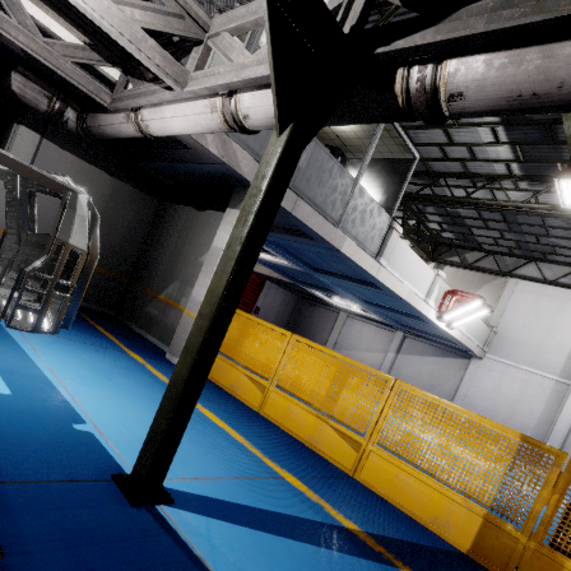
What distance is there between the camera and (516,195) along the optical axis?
16.1 metres

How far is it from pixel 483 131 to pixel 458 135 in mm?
823

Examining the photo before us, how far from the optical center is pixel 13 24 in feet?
16.0

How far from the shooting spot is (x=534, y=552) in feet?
13.7

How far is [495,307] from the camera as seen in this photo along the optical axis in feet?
68.7

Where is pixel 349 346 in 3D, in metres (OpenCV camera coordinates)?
(3.85, 3.82, 25.18)

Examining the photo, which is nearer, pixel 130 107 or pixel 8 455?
pixel 8 455

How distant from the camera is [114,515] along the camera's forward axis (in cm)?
240

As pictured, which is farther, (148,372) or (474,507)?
(148,372)

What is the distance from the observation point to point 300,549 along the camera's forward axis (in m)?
2.99

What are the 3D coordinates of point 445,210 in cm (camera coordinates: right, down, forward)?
(705, -319, 1952)

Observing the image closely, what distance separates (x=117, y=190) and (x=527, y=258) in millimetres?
19063

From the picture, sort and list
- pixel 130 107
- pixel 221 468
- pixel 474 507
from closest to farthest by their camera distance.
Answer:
pixel 221 468 → pixel 474 507 → pixel 130 107

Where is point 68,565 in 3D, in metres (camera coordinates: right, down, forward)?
(-1.11, 1.43, 1.85)

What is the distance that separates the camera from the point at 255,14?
4.05 metres

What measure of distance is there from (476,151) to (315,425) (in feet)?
38.9

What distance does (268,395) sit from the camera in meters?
6.85

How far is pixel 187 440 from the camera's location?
4.21m

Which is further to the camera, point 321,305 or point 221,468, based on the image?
point 321,305

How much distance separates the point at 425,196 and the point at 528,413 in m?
10.7

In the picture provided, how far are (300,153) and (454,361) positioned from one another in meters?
20.7

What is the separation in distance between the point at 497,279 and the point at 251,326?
1783 centimetres

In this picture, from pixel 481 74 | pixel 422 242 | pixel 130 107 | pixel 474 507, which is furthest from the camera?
pixel 422 242
